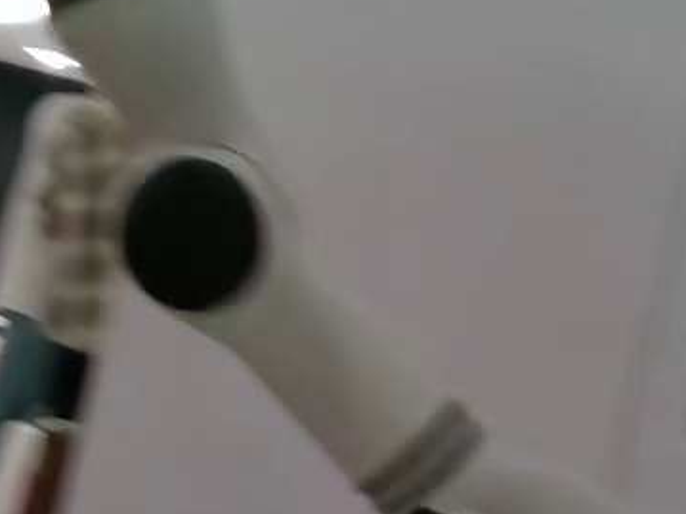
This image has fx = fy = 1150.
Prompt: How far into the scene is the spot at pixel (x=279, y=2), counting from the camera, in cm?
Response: Approximately 78cm.

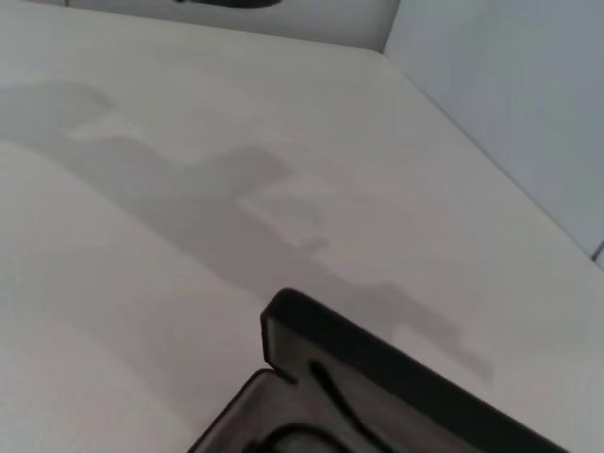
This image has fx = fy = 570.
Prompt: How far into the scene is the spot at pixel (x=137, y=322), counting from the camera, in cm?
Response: Approximately 28cm.

